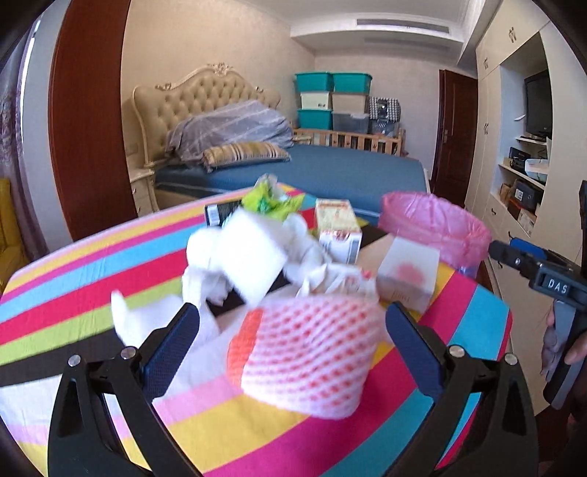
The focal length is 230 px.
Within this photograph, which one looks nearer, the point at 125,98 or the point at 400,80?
the point at 125,98

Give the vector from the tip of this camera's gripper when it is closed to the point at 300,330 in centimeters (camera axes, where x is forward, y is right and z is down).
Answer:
(0.9, 0.5, 2.2)

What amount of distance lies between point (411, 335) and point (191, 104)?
7.554ft

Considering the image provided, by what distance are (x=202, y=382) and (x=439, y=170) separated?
4048 millimetres

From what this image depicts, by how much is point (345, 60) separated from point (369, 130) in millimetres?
1763

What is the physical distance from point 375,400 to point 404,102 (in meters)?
4.26

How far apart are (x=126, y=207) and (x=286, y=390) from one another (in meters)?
0.79

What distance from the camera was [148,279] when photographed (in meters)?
0.26

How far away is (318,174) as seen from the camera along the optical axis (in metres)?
1.16

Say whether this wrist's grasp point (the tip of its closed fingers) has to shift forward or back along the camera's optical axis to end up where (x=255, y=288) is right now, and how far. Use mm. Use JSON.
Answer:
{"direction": "forward", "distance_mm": 54}

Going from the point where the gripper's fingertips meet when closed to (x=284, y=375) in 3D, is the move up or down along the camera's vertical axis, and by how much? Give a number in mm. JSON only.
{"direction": "down", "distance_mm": 47}

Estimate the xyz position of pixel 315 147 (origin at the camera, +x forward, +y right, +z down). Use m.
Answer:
(2.150, 0.230, -0.957)

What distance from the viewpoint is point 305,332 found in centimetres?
13.8

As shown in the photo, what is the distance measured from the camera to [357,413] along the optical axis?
12.9 cm

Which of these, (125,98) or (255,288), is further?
(125,98)

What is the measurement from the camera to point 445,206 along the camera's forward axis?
442 millimetres

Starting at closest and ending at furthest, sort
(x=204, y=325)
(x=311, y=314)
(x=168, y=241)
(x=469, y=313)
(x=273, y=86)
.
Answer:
(x=311, y=314), (x=204, y=325), (x=469, y=313), (x=168, y=241), (x=273, y=86)

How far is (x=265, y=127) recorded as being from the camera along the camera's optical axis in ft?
6.17

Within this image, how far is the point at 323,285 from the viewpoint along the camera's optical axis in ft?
0.67

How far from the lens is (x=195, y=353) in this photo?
17.4 centimetres

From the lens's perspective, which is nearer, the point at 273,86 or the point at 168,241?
the point at 168,241

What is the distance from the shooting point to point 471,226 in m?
0.37

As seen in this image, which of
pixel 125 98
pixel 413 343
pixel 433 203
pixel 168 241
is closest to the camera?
pixel 413 343

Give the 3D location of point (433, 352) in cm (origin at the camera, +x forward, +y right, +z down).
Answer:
(6.3, 5.1, 4.0)

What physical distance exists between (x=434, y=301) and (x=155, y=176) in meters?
2.02

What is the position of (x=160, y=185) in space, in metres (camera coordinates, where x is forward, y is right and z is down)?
(1.616, -1.105, -0.471)

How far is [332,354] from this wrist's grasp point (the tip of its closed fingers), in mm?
42
